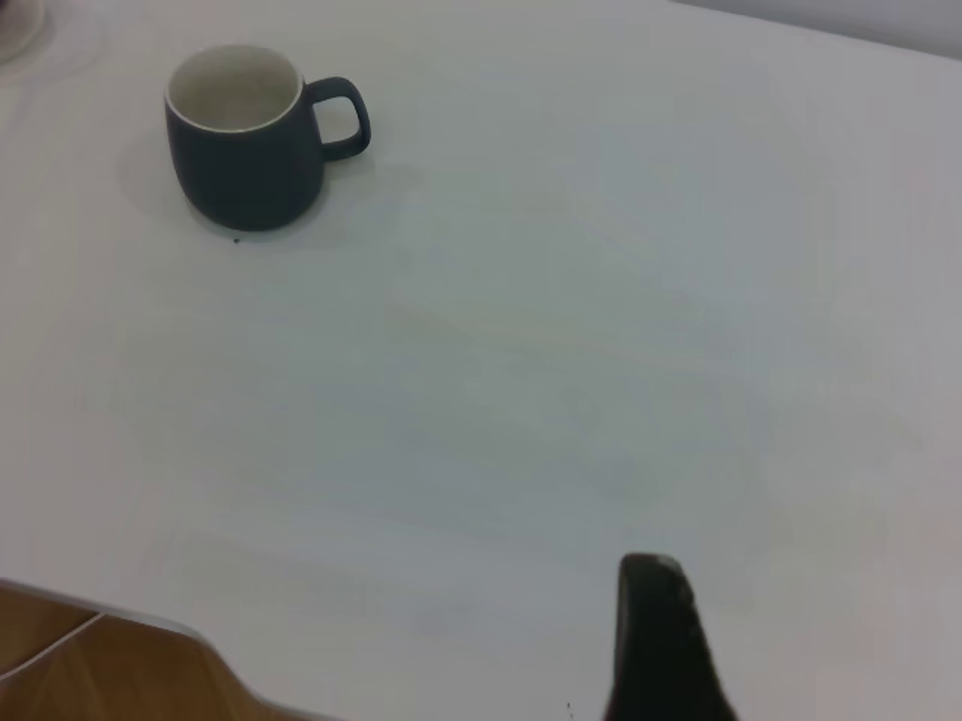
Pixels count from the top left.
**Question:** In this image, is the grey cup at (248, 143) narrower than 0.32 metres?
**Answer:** yes

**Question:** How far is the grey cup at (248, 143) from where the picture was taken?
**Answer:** Close to 53.0 centimetres.

